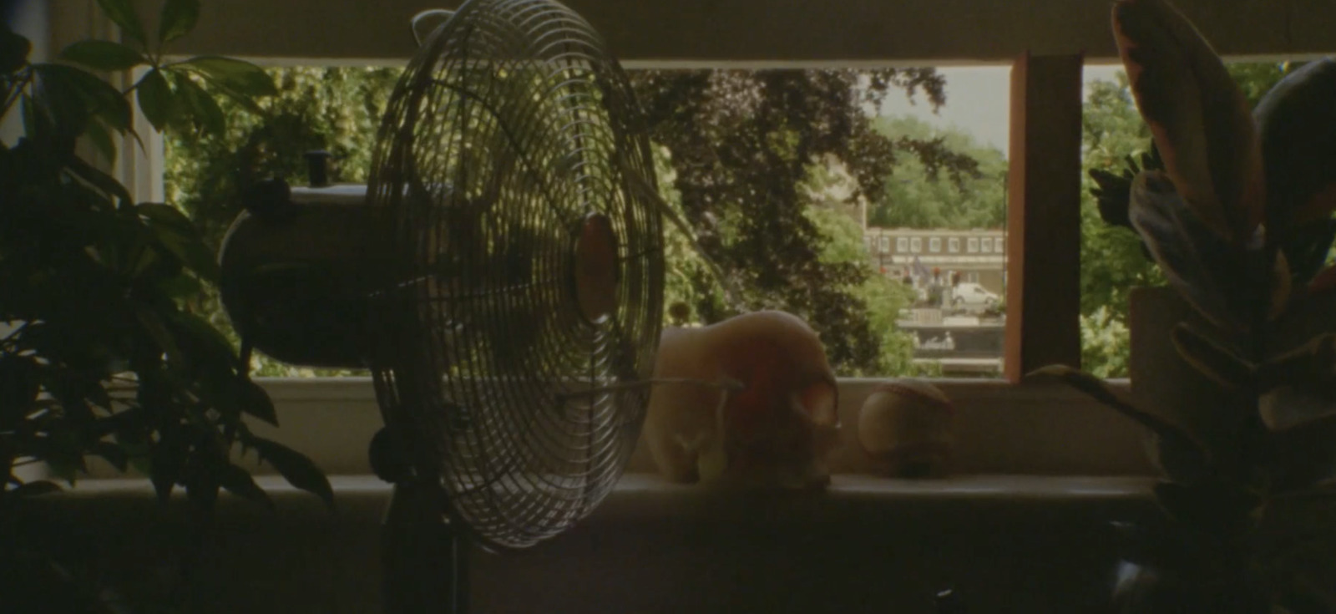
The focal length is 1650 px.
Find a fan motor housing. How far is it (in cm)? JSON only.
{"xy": [306, 276], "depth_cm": 113.2}
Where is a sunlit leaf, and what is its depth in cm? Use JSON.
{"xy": [233, 75], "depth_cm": 123.0}
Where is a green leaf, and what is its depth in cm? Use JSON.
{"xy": [1125, 408], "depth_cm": 132.6}
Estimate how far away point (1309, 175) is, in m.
1.313
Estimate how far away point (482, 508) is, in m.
1.109
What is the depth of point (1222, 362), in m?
1.291
